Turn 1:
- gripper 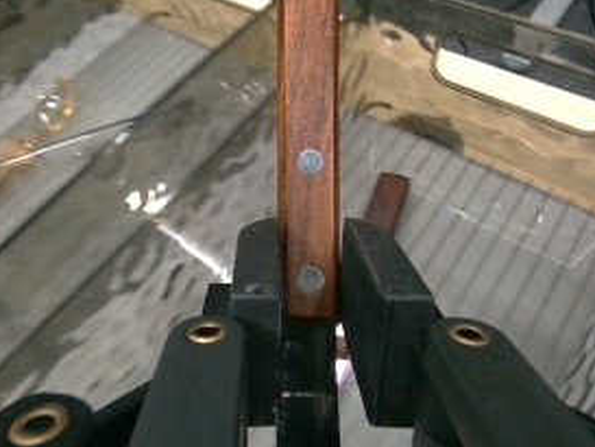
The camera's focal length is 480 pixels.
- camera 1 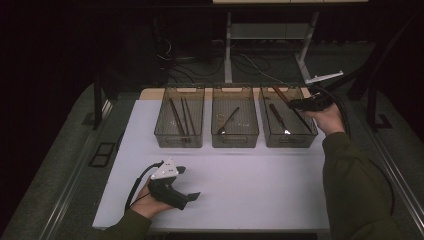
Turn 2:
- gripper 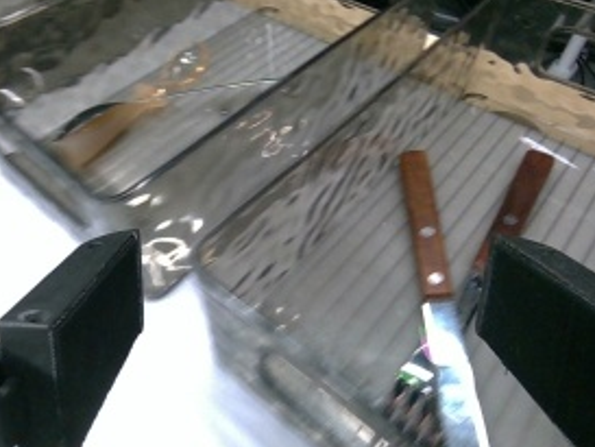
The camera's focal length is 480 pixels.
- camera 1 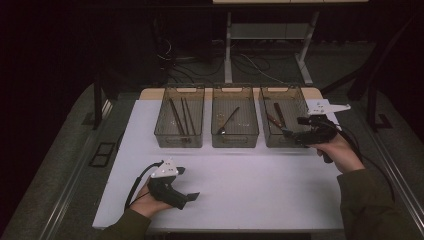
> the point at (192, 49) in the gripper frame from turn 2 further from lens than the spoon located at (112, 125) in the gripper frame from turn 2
Yes.
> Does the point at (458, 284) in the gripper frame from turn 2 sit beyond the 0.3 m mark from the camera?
No.
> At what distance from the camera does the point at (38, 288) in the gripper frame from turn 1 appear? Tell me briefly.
The camera is 0.185 m from the point at (38, 288) in the gripper frame from turn 1.
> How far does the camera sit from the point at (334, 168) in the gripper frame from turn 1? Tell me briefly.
Approximately 0.094 m.
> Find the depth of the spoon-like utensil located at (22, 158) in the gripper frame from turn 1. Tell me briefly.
Its depth is about 0.283 m.
